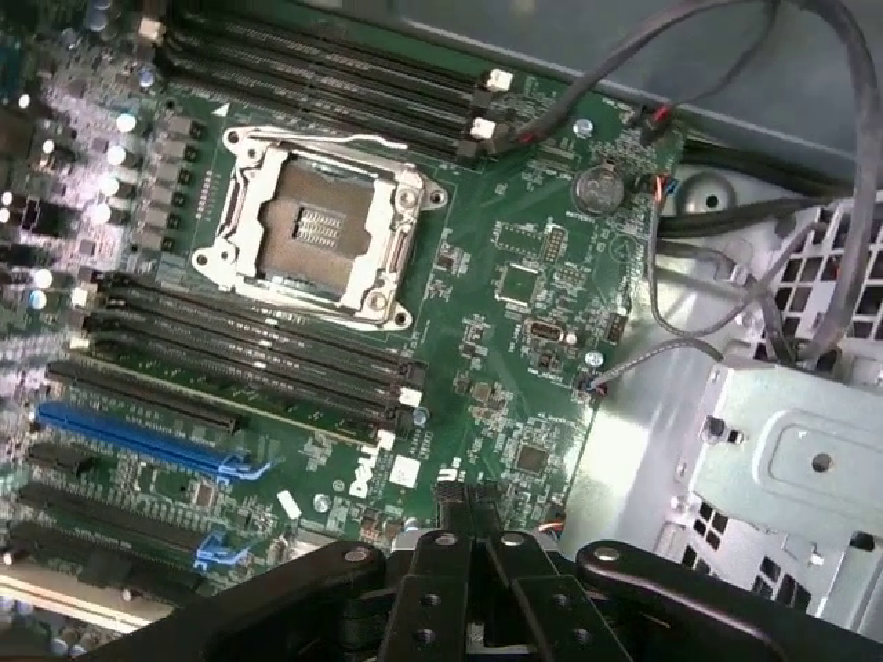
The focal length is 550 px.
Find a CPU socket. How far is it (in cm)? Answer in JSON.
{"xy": [313, 237], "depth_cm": 24.1}
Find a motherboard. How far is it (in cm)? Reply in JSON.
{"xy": [290, 311], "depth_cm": 24.3}
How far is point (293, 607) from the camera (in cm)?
8.7
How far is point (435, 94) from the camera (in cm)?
23.3
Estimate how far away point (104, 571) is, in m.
0.235
